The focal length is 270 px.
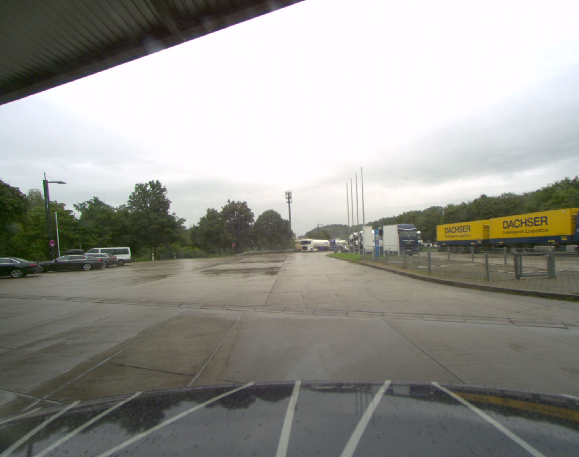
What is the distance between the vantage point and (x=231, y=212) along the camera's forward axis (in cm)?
5994

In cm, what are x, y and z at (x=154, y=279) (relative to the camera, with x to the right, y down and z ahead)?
(-751, 288, 1496)

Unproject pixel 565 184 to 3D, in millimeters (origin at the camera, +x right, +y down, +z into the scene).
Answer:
(40910, -6487, 38310)

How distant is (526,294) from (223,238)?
52.5 meters

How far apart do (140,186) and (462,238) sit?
156 feet

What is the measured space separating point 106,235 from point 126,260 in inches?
568

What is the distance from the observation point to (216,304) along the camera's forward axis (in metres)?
7.68

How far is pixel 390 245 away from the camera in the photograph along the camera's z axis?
23.9 metres

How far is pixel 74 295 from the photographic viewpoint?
1014cm

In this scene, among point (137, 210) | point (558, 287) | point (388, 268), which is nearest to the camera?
point (558, 287)

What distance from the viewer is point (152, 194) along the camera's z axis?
45146 mm

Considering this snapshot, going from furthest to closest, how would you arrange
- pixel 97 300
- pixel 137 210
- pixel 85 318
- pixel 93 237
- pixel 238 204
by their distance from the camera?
1. pixel 238 204
2. pixel 137 210
3. pixel 93 237
4. pixel 97 300
5. pixel 85 318

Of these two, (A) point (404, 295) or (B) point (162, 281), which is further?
(B) point (162, 281)

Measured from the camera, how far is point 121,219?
4196cm

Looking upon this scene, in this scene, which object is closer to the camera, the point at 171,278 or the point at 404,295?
the point at 404,295

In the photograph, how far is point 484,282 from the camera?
8.64 metres

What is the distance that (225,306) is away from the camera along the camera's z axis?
7.41 metres

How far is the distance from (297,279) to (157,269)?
49.7 feet

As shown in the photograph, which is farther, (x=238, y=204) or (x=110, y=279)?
(x=238, y=204)

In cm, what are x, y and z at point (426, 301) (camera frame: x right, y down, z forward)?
(380, 203, 710)

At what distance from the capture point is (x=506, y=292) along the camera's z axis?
7.33 m

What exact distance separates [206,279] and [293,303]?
815cm

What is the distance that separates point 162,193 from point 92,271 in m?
25.3
